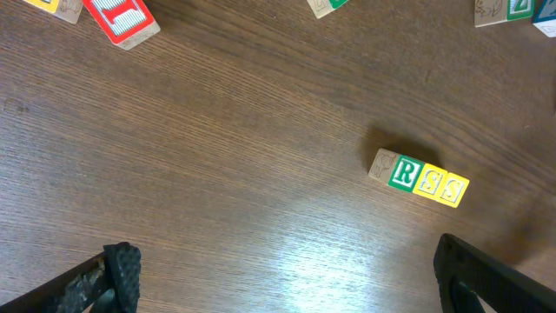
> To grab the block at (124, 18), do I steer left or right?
The block at (124, 18)? left.
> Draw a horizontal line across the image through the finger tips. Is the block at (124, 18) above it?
Yes.
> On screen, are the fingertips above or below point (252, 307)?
The fingertips appear above point (252, 307) in the frame.
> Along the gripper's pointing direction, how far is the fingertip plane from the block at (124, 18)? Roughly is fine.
Still 0.12 meters.
